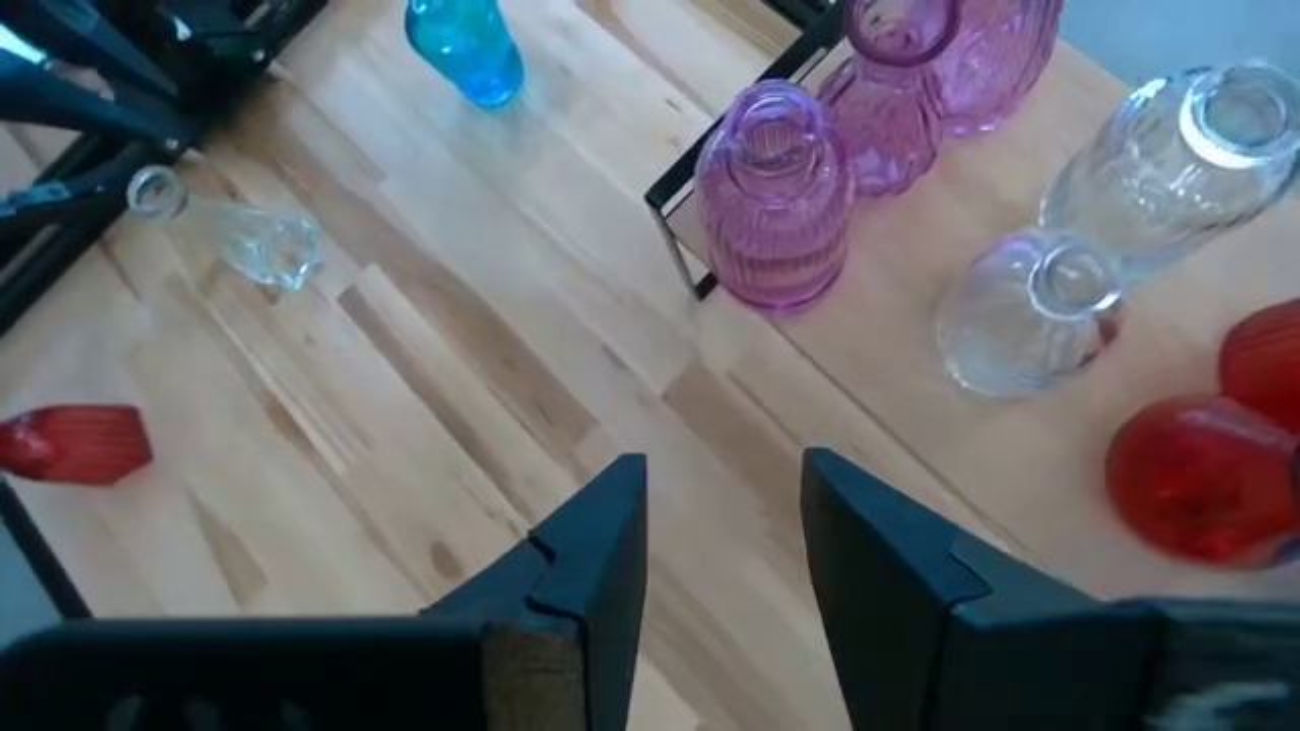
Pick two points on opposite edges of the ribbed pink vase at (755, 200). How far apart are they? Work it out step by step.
Actual size ≈ 5.4 cm
Opposite edges: (701, 211), (853, 183)
Size in pixels = sqrt((853 - 701)^2 + (211 - 183)^2) = 155 px
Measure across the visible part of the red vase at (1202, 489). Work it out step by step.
Actual size ≈ 6.2 cm
Opposite edges: (1202, 396), (1202, 561)
Size in pixels = 561 - 396 = 165 px
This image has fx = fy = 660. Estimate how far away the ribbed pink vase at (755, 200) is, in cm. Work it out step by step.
Distance from the camera = focal length * actual size / size in pixels = 660 * 5.4 / 155 = 23.0 cm
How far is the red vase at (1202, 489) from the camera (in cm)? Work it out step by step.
Distance from the camera = focal length * actual size / size in pixels = 660 * 6.2 / 165 = 24.8 cm
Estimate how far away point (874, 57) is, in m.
0.216
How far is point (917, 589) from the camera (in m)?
0.065
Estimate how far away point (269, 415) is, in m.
0.527
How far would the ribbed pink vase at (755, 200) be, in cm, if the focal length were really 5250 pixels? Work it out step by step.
Distance from the camera = focal length * actual size / size in pixels = 5250 * 5.4 / 155 = 182.9 cm
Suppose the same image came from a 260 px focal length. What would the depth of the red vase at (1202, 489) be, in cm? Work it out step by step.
Distance from the camera = focal length * actual size / size in pixels = 260 * 6.2 / 165 = 9.8 cm
